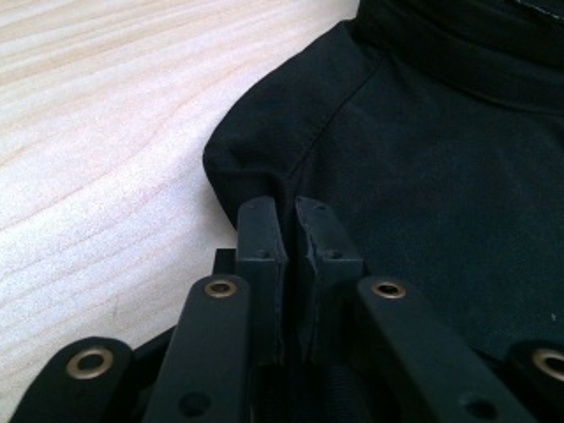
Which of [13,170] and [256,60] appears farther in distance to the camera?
[256,60]

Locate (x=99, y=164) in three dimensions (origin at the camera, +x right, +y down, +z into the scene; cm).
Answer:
(-5.6, -1.4, 11.3)

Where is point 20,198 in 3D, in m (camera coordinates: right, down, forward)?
(-0.075, -0.004, 0.103)

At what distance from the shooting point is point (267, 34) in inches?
5.93

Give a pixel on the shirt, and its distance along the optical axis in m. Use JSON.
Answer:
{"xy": [448, 196], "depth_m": 0.114}

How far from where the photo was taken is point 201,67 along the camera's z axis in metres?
0.14

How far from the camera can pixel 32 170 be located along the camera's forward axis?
0.11 meters

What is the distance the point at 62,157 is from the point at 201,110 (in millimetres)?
47

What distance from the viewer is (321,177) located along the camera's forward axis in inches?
4.27

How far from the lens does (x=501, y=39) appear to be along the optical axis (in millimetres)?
148

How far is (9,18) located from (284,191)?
4.74 inches

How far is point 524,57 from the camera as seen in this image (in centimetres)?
15.2

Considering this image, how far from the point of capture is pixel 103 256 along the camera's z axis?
0.10 m

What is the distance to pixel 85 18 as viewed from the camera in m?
0.14

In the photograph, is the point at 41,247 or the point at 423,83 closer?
the point at 41,247

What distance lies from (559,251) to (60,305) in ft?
0.44

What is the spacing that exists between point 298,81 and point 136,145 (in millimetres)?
57
